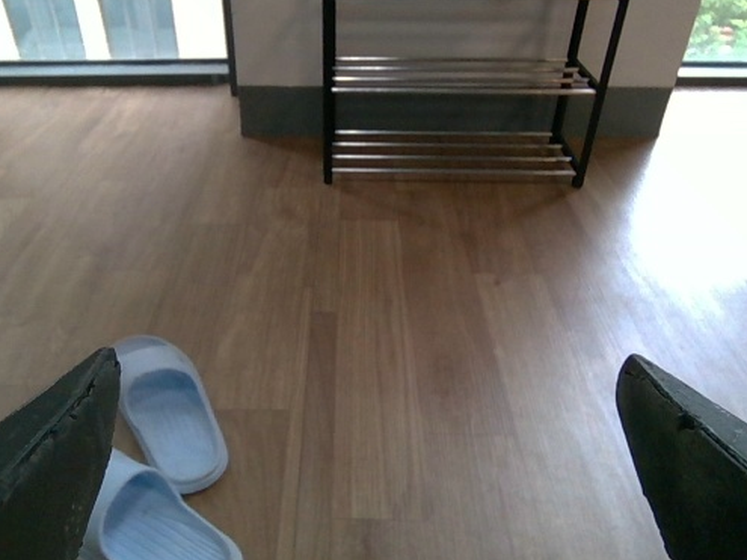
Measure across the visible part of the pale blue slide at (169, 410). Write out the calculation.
Actual span ~ 9.1 cm
Edge pixels: (130, 427), (205, 396)
Apparent span = sqrt((205 - 130)**2 + (427 - 396)**2) = 81 px
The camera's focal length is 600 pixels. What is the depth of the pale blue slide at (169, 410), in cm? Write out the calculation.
Distance = focal length * actual span / apparent span = 600 * 9.1 / 81 = 67.4 cm
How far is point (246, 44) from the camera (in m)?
1.298
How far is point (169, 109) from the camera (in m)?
1.675
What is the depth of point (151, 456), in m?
0.659
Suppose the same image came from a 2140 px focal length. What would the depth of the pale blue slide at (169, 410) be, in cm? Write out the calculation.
Distance = focal length * actual span / apparent span = 2140 * 9.1 / 81 = 240.4 cm
